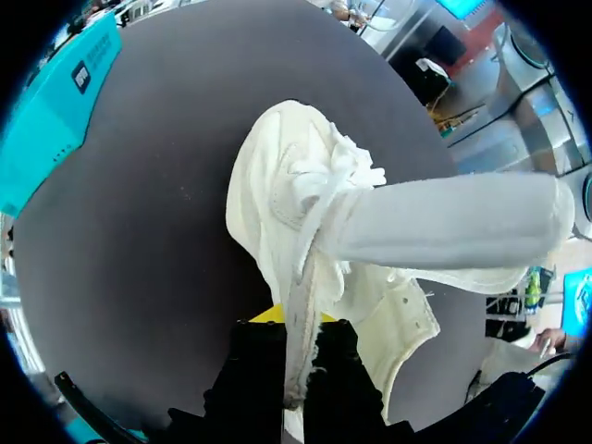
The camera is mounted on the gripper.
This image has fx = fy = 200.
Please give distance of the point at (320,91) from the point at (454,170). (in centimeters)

~31.8 cm.

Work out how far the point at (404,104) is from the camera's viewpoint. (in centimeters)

~29.0 cm.

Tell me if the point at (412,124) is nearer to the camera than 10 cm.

Nope.

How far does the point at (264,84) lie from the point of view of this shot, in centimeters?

~21.4 cm.

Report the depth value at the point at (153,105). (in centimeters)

~17.0 cm.

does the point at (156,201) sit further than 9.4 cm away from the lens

Yep.

